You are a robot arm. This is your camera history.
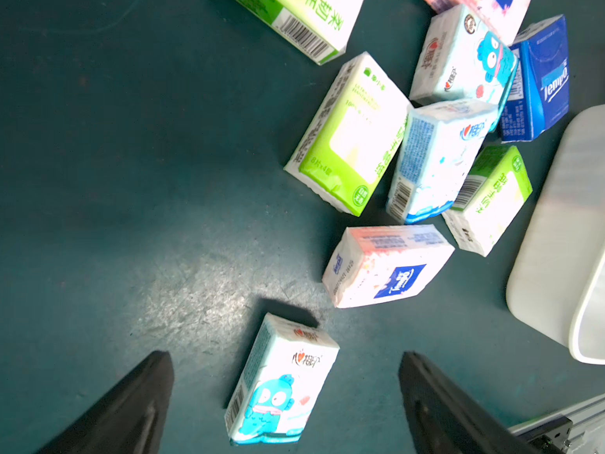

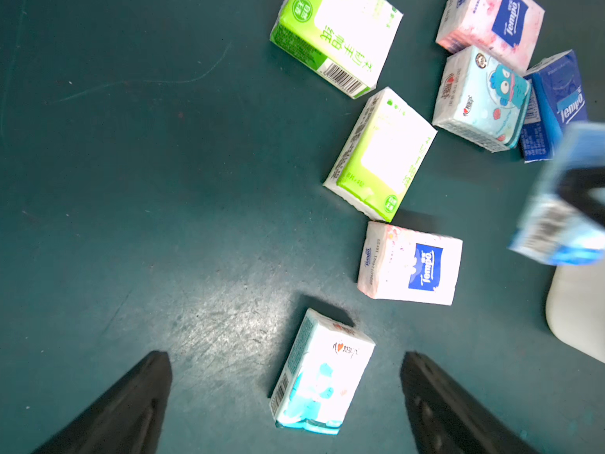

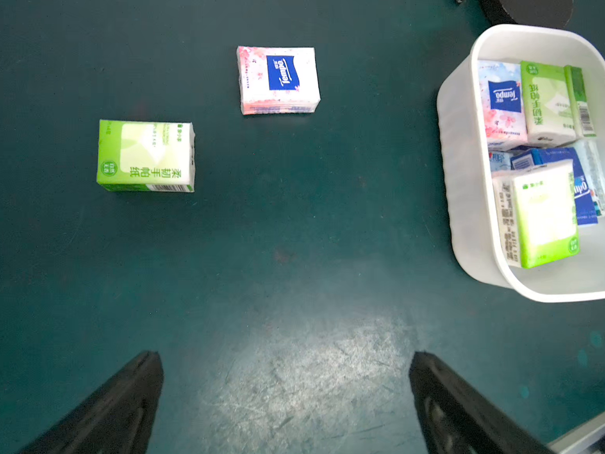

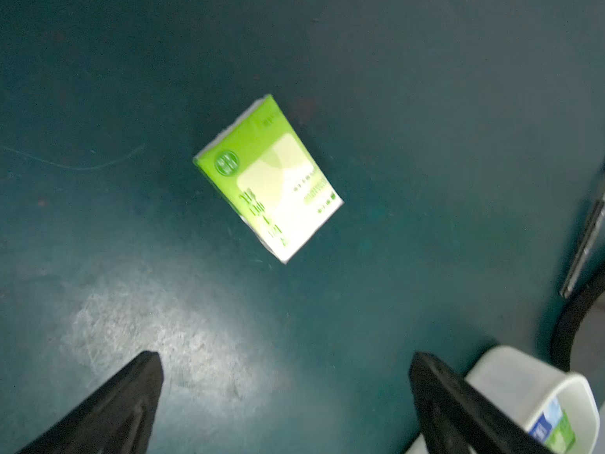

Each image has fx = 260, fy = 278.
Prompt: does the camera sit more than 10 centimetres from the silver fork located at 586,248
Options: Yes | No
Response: Yes

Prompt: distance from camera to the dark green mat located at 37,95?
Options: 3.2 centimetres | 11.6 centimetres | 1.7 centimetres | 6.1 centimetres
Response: 11.6 centimetres

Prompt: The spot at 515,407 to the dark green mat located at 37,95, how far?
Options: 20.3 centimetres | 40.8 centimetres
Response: 40.8 centimetres

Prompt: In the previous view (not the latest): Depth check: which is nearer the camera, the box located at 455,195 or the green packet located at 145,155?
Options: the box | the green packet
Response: the green packet

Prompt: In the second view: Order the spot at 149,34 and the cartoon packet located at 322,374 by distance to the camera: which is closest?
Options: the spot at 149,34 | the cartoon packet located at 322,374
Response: the spot at 149,34

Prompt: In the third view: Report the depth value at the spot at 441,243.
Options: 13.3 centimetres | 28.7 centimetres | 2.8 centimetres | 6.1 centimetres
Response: 28.7 centimetres

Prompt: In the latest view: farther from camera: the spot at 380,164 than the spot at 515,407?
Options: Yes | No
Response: No

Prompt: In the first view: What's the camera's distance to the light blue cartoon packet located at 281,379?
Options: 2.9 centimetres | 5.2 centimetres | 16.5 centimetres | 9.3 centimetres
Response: 16.5 centimetres

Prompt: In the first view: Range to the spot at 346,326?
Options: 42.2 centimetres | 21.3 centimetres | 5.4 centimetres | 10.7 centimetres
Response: 21.3 centimetres

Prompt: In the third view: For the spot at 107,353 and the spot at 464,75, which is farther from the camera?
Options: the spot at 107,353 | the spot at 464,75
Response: the spot at 464,75

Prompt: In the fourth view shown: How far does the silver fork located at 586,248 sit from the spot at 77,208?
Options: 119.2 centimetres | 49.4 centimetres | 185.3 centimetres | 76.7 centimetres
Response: 49.4 centimetres

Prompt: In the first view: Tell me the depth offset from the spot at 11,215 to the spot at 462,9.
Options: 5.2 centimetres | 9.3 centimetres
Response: 5.2 centimetres

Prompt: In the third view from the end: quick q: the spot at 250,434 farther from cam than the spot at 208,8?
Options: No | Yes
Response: Yes

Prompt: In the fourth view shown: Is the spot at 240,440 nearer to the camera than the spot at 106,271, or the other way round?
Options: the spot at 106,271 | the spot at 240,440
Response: the spot at 106,271

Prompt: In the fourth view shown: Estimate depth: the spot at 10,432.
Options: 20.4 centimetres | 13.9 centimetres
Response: 13.9 centimetres

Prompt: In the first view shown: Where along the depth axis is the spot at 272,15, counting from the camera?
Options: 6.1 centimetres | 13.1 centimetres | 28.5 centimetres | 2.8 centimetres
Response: 13.1 centimetres

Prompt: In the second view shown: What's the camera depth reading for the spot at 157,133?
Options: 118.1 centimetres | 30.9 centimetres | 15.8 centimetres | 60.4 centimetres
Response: 15.8 centimetres

